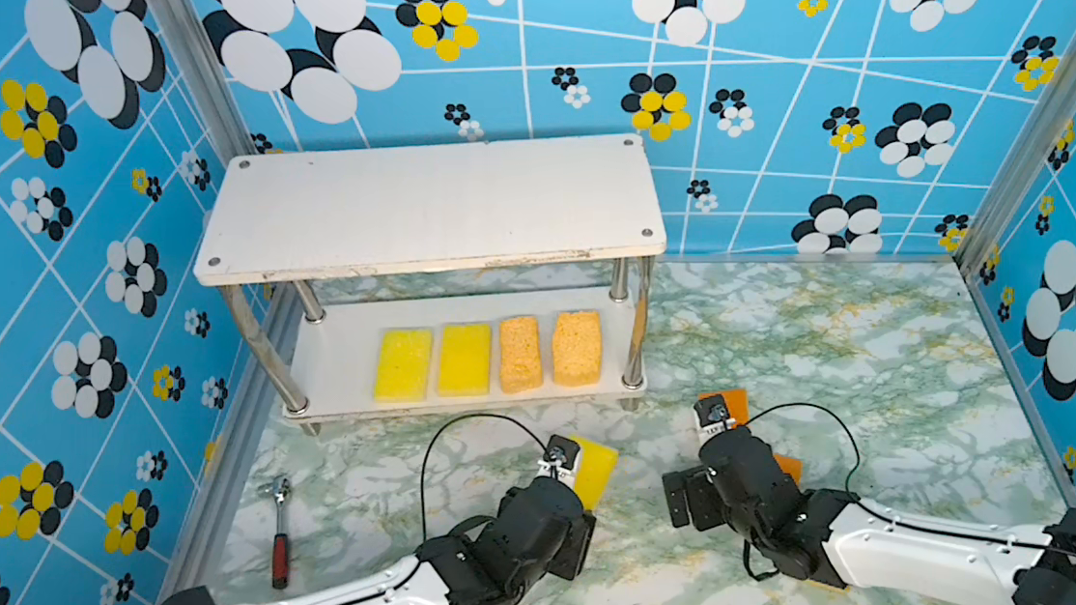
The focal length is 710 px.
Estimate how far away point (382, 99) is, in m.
1.042
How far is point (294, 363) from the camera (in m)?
1.014
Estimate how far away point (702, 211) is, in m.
1.207
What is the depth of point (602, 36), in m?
0.965
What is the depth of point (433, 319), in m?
1.061
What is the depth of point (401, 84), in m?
1.019
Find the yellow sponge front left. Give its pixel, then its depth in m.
(464, 348), 1.017 m
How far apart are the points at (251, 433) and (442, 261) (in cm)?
50.1
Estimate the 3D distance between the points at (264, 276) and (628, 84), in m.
0.572
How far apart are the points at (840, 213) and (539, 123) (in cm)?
53.1
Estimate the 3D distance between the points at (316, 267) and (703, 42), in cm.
59.4
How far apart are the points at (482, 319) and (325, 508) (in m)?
0.334
